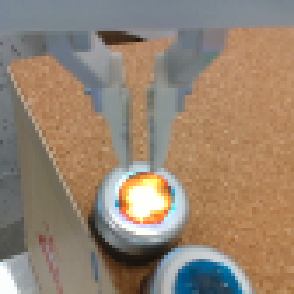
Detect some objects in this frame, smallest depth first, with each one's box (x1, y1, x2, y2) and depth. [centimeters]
1. blue round push button: [175, 259, 242, 294]; 22.5 cm
2. beige cardboard box: [10, 74, 116, 294]; 38.5 cm

